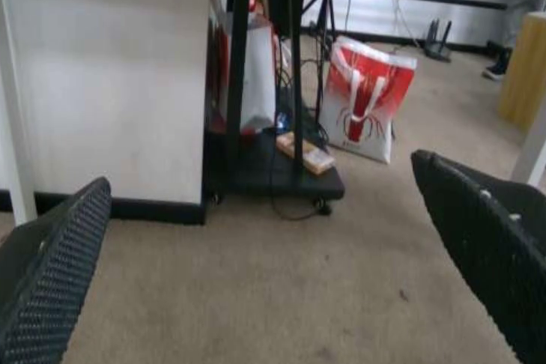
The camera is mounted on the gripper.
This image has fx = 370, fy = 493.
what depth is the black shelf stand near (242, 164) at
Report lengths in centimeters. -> Maybe 109.9 cm.
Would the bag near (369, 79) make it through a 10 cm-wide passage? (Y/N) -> N
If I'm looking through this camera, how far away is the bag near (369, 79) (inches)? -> Looks like 50.9 in.
